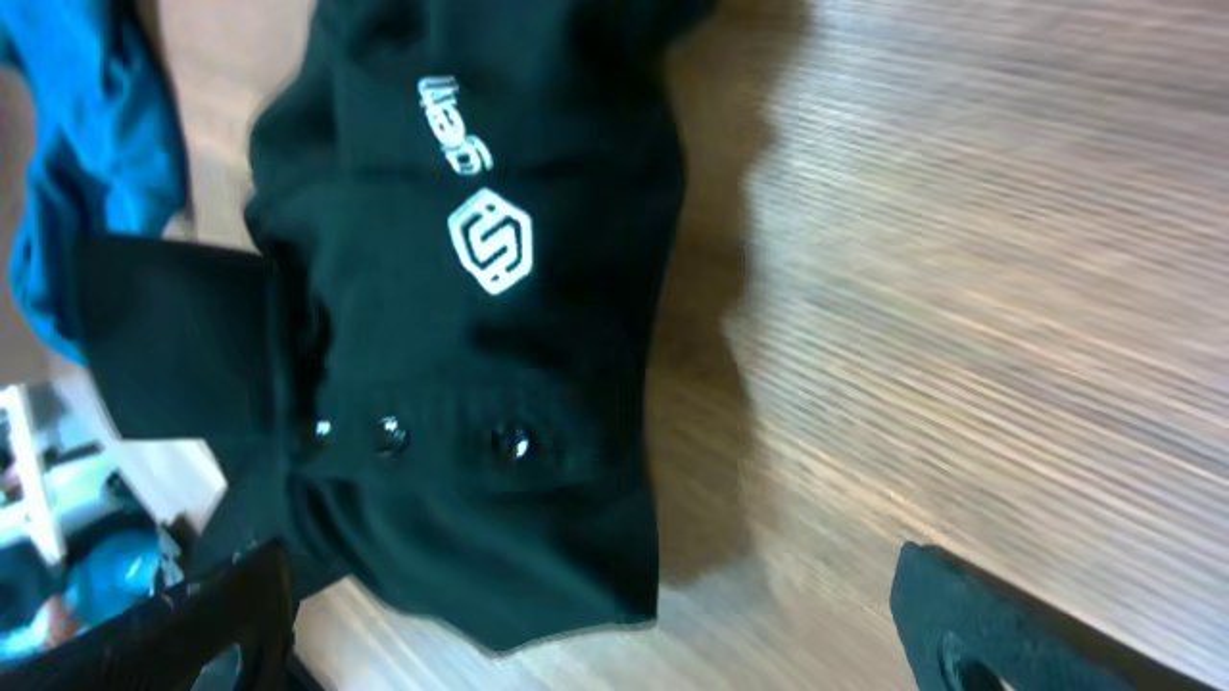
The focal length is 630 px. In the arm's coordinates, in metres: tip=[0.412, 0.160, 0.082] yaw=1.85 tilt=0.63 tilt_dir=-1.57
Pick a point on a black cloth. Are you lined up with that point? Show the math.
Black cloth: pixel (467, 156)
Spot straight below the gripper: (810, 399)
Error right in the image ≈ -0.068 m
Error up in the image ≈ 0.062 m
Image right, in the arm's axes = (cos(yaw), sin(yaw)) = (cos(1.85), sin(1.85)) = (-0.276, 0.961)
Image up, in the arm's axes = (-sin(yaw), cos(yaw)) = (-0.961, -0.276)
Move = error right * image right + error up * image up = -0.068 * (-0.276, 0.961) + 0.062 * (-0.961, -0.276) = (-0.041, -0.082) m
Goal = tip + move = (0.412, 0.160) + (-0.041, -0.082) = (0.371, 0.078) m
Length of the move = sqrt((-0.041)^2 + (-0.082)^2) = 0.092 m
Lined up (within 0.02 m)? 0.092 >= 0.02, so no
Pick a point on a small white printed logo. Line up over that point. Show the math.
Small white printed logo: pixel (488, 223)
Spot straight below the gripper: (810, 399)
Error right in the image ≈ -0.062 m
Error up in the image ≈ 0.047 m
Image right, in the arm's axes = (cos(yaw), sin(yaw)) = (cos(1.85), sin(1.85)) = (-0.276, 0.961)
Image up, in the arm's axes = (-sin(yaw), cos(yaw)) = (-0.961, -0.276)
Move = error right * image right + error up * image up = -0.062 * (-0.276, 0.961) + 0.047 * (-0.961, -0.276) = (-0.028, -0.073) m
Goal = tip + move = (0.412, 0.160) + (-0.028, -0.073) = (0.384, 0.087) m
Length of the move = sqrt((-0.028)^2 + (-0.073)^2) = 0.078 m
Lined up already (within 0.02 m)? 0.078 >= 0.02, so no
